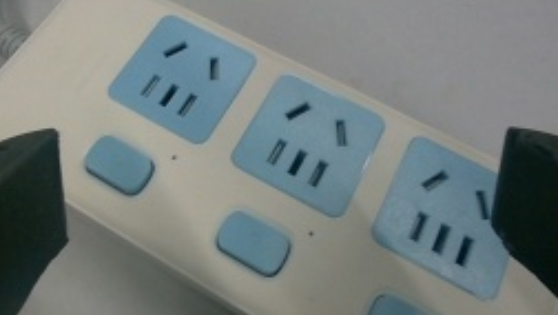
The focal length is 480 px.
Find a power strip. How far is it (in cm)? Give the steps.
Position in the image: (266, 176)
Edge pixels: (224, 300), (338, 84)
Span in the image = sqrt((338 - 224)**2 + (300 - 84)**2) = 244 px
True span ~ 6.8 cm
Distance from the camera = focal length * true span / span in the image = 480 * 6.8 / 244 = 13.4 cm
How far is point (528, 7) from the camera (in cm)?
19.2
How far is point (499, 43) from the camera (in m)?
0.185
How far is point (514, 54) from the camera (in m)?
0.183
